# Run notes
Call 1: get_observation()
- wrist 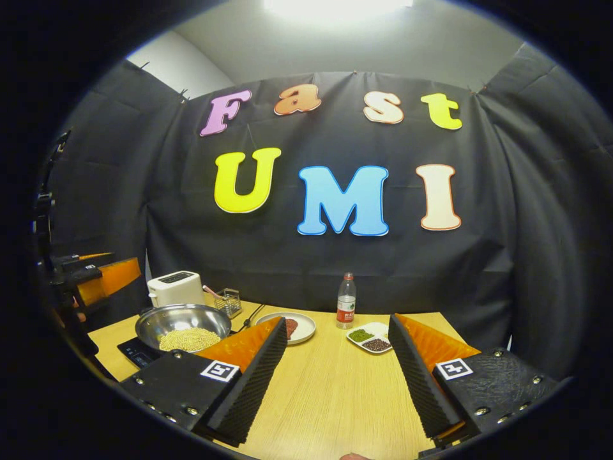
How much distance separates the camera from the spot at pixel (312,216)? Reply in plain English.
789 millimetres, roughly.

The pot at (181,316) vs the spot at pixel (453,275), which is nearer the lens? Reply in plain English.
The pot at (181,316), it seems.

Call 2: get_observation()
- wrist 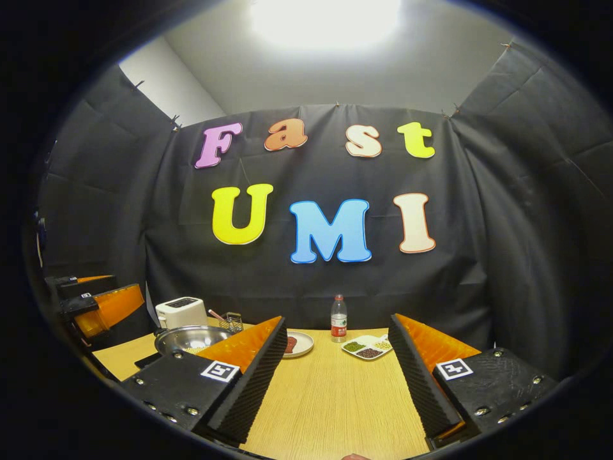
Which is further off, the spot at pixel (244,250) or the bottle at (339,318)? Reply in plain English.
The spot at pixel (244,250).

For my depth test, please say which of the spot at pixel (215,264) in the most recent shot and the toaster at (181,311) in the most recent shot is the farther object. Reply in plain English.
The spot at pixel (215,264) in the most recent shot is more distant.

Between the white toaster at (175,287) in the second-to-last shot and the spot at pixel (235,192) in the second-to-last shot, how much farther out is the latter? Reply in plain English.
About 300 millimetres further away.

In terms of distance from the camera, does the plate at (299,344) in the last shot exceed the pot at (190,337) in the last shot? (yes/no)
Yes.

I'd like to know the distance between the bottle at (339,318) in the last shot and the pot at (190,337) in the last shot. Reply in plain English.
About 531 millimetres apart.

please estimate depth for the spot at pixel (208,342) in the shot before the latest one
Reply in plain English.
Its depth is about 400 millimetres.

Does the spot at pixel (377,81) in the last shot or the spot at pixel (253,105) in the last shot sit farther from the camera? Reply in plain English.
The spot at pixel (253,105) in the last shot is the farther one.

